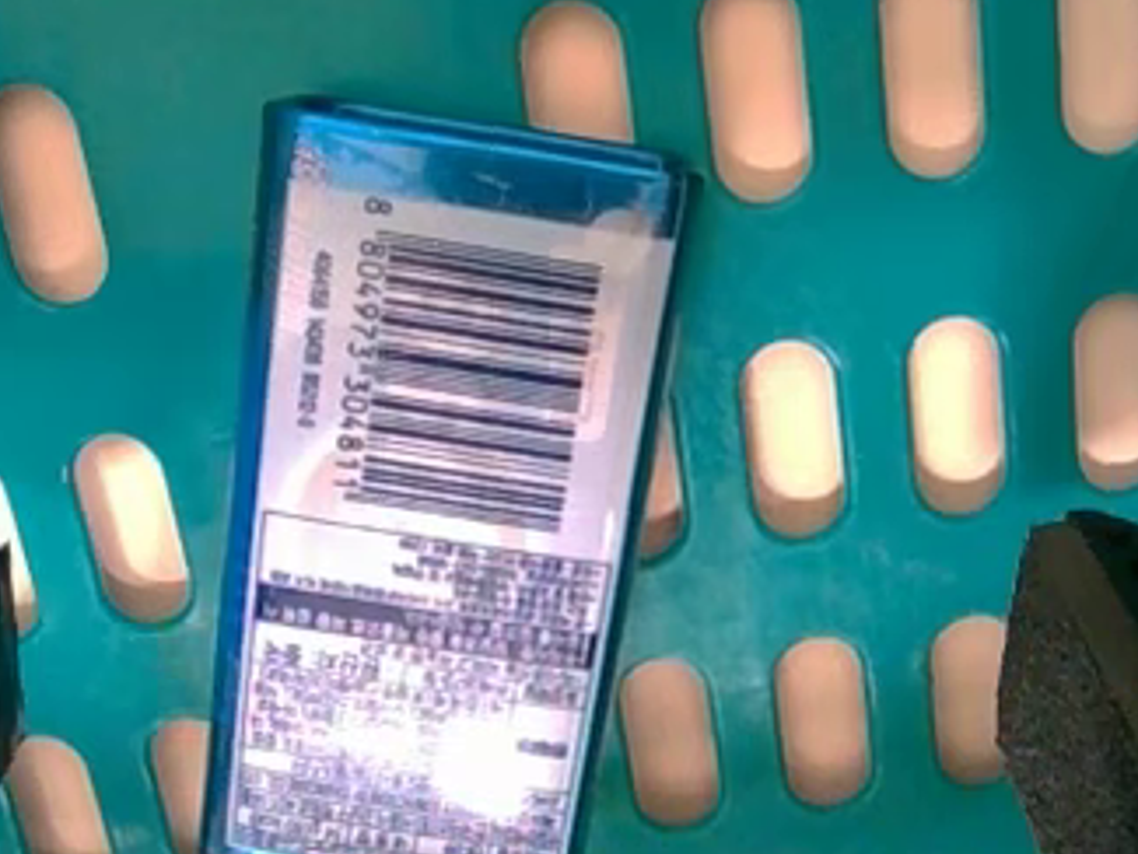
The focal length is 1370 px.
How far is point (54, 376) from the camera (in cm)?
14.7
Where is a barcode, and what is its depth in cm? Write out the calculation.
Location: (484, 330)
Edges: (454, 514), (492, 251)
Size in the image = √((492 − 454)² + (514 − 251)²) = 266 px
Physical size ≈ 2.6 cm
Distance = focal length × physical size / size in the image = 1370 × 2.6 / 266 = 13.4 cm
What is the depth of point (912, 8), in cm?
13.6
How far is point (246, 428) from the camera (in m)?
0.134
